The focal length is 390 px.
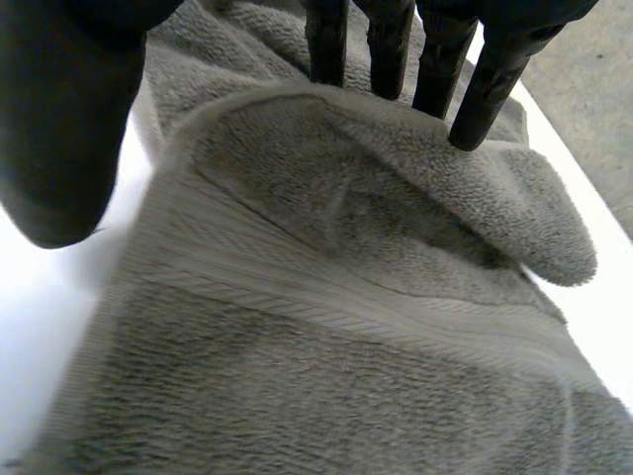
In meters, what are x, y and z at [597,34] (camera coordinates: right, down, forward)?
(0.424, -0.298, 0.575)

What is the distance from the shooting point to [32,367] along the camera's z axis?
0.105 meters

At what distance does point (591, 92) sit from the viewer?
0.575 m

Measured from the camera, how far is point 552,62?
62.5 centimetres

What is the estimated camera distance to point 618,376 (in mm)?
294

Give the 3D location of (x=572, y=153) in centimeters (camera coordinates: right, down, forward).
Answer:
(39.6, -12.3, 59.0)

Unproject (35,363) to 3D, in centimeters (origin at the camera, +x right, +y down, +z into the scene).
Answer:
(-7.6, 3.6, 10.6)

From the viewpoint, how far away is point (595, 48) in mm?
576

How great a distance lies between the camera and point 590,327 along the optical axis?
30.9 cm

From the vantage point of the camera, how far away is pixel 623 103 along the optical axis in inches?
21.34

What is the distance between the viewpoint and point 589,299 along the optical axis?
0.336 meters

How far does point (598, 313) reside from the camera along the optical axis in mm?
331
